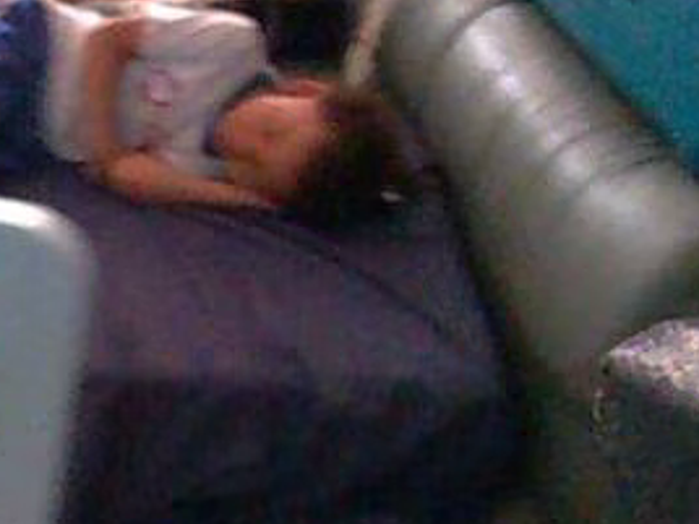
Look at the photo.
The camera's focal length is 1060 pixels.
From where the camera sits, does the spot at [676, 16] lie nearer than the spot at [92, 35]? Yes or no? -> Yes
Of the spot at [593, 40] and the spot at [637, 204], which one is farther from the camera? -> The spot at [593, 40]
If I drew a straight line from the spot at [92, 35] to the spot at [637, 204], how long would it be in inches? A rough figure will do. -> Approx. 23 inches
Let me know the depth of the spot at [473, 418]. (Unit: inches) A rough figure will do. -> Approx. 38 inches
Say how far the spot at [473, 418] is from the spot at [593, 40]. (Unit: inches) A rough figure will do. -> Approx. 15 inches
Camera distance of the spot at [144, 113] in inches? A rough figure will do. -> Approx. 44 inches
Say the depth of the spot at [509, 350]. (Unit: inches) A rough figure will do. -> Approx. 40 inches
